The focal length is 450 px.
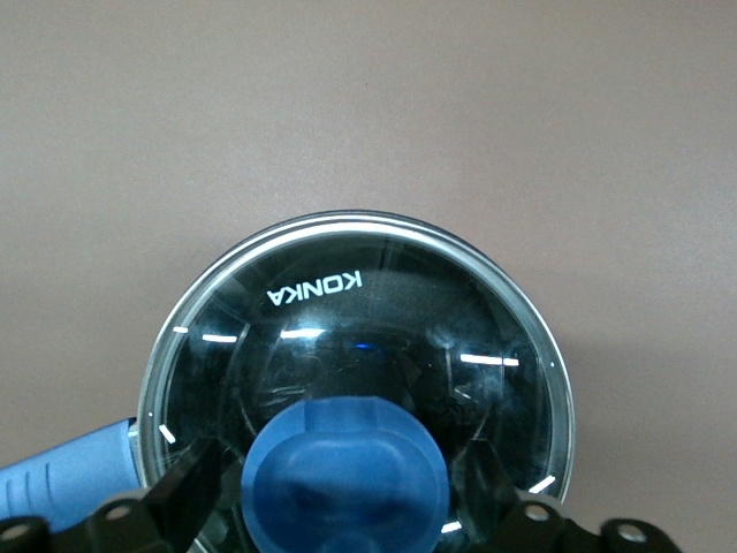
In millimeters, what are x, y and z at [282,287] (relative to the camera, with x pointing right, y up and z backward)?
(-33, -2, -164)

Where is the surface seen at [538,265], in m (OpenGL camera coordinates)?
(0.096, 0.009, -0.258)

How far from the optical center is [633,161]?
0.834 ft

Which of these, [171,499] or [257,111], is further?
[257,111]

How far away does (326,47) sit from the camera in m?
0.26

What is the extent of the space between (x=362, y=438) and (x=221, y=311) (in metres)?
0.08

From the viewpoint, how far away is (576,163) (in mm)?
255

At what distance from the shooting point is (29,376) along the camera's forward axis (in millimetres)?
270

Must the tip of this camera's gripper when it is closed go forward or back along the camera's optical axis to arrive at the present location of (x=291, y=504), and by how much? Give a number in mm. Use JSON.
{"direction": "back", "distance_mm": 34}

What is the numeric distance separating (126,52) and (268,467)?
10.06 inches

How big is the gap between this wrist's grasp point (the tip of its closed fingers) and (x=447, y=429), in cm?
3.9

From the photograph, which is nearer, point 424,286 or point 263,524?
point 263,524

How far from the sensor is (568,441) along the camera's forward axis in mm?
176

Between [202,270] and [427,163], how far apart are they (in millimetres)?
147

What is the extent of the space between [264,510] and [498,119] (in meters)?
0.23

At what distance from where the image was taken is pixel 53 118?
0.858ft

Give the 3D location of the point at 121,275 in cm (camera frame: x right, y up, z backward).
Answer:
(-15.0, 0.3, -26.5)

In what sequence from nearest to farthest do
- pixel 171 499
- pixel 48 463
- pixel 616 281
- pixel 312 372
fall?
pixel 171 499, pixel 312 372, pixel 48 463, pixel 616 281

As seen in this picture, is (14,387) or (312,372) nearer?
(312,372)

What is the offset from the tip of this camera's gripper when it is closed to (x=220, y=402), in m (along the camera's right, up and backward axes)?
(-0.047, 0.016, -0.005)

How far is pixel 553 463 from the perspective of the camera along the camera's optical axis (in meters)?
0.18

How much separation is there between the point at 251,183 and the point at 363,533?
0.20 m

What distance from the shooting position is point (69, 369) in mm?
269

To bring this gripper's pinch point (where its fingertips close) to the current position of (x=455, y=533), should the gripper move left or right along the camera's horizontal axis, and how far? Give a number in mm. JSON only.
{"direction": "right", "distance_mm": 41}

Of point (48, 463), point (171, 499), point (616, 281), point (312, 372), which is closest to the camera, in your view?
point (171, 499)

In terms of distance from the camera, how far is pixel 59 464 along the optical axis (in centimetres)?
18.2

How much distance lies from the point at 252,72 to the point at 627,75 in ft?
0.70
